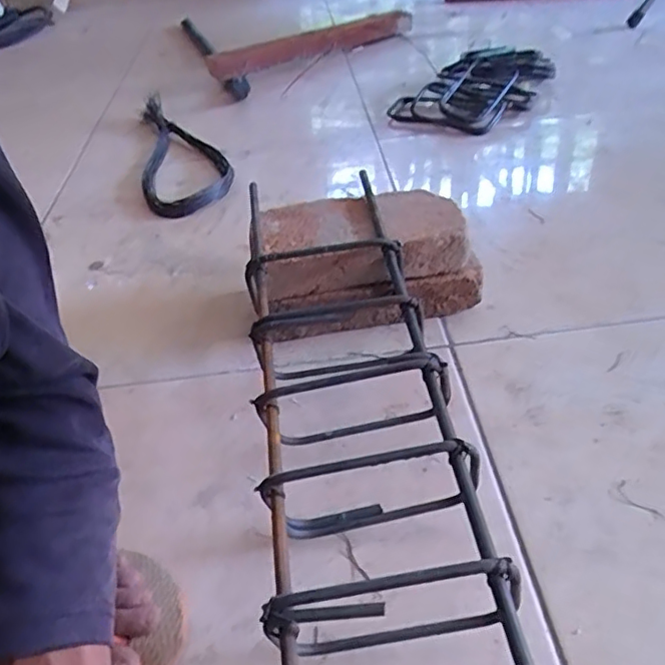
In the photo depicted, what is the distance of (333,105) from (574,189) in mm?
508

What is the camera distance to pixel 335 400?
53.8 cm

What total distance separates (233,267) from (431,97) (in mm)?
471

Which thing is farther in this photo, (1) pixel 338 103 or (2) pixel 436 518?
(1) pixel 338 103

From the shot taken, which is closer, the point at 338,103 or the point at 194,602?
the point at 194,602

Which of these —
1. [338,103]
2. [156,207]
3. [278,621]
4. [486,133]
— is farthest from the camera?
[338,103]

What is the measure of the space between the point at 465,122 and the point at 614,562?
0.69 meters

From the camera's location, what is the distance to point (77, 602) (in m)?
0.27

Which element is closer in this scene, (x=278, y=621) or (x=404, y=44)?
(x=278, y=621)

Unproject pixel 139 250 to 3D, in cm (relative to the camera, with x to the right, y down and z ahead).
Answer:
(-24.5, -10.4, 75.1)

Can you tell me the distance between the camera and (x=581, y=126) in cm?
93.5

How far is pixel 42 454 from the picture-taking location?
0.967ft

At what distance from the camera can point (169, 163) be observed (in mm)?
899

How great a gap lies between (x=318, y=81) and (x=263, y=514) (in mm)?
907

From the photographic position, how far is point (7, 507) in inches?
11.13

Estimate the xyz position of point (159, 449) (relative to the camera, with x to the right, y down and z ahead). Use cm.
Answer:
(-15.1, 10.2, 51.7)

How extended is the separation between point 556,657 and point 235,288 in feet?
1.54

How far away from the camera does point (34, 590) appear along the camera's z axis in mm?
269

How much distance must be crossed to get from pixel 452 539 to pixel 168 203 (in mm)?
581

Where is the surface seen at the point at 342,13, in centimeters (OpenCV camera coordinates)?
(2.3, -78.1, 144.3)

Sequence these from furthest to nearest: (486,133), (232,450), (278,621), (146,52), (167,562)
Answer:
(146,52) > (486,133) > (232,450) > (167,562) > (278,621)

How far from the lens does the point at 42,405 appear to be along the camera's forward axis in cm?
30.0

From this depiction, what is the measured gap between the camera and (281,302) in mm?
566
